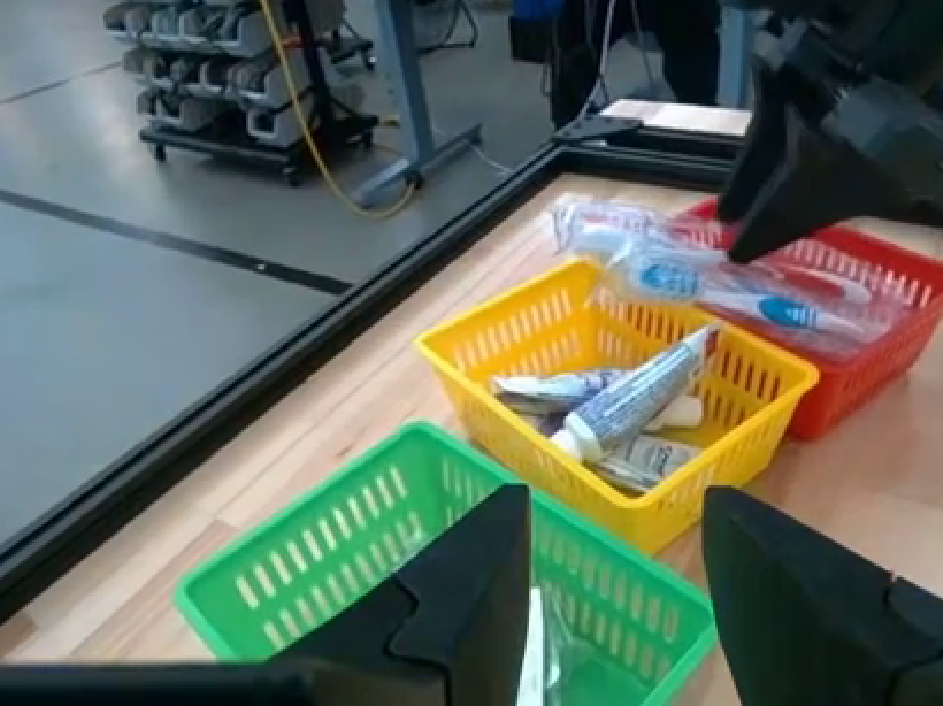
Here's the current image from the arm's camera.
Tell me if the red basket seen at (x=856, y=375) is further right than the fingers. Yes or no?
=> yes
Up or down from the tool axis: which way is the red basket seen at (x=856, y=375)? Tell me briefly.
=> It's down in the gripper's frame.
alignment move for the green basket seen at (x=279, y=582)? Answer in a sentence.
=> In the plane normal to the approach direction, the tool must move to align with the green basket seen at (x=279, y=582) by 0.113 m left and 0.105 m down.
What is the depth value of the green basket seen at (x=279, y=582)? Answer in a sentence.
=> The distance from the camera to the green basket seen at (x=279, y=582) is 0.277 m.
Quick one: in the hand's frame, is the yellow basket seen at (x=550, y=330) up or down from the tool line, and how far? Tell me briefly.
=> It's 0.048 m down in the gripper's frame.
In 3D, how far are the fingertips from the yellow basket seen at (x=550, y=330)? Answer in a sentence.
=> Distance from the claw tips to the yellow basket seen at (x=550, y=330) is estimated at 0.293 m.
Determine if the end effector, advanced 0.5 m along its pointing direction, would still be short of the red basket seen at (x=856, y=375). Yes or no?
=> no
